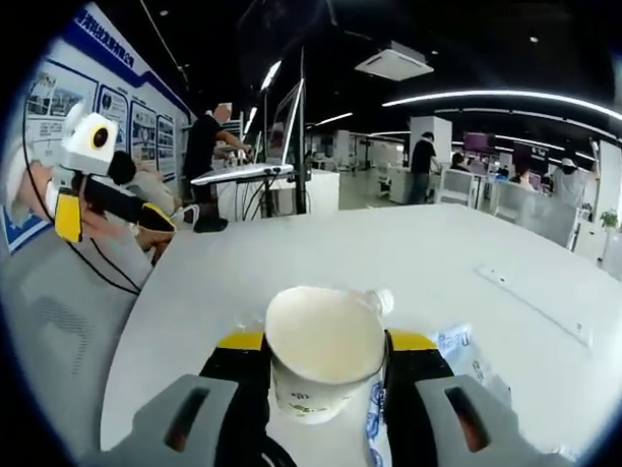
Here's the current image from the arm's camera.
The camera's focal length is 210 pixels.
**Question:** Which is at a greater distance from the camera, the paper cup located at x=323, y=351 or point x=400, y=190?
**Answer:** point x=400, y=190

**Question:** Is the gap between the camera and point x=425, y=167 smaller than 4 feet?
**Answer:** no

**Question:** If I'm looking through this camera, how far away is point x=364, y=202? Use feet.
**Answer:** 12

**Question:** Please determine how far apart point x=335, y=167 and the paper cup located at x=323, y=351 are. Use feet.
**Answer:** 17

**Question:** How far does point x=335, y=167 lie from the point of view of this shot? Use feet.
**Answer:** 16

